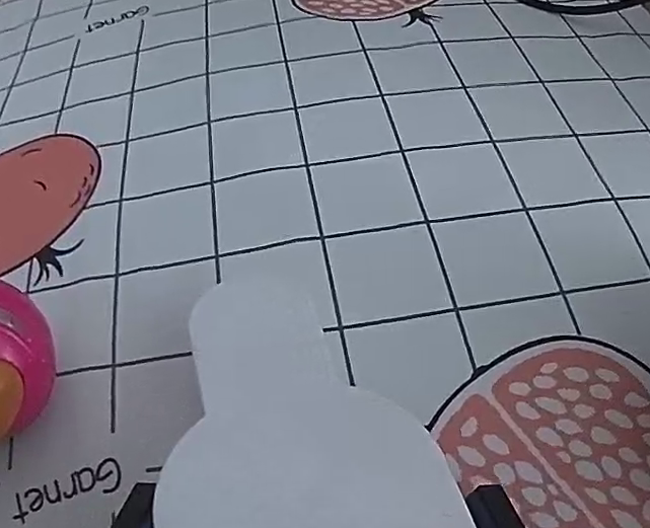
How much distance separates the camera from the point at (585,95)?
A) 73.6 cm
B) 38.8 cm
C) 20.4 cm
C)

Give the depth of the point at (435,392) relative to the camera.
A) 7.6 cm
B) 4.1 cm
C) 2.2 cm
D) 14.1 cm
D)

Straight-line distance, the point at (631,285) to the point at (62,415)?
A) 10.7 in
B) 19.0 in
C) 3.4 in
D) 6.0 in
D)

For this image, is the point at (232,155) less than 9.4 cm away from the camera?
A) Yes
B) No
B)

